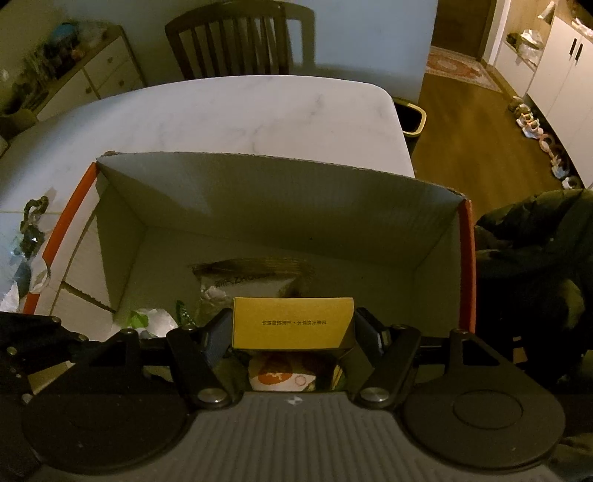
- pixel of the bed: Not in frame
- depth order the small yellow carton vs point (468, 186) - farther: Point (468, 186)
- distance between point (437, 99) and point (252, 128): 176.8 cm
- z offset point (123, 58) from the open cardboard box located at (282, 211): 62.7 cm
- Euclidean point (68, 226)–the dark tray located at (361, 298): No dark tray in view
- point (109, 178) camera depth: 19.4 cm
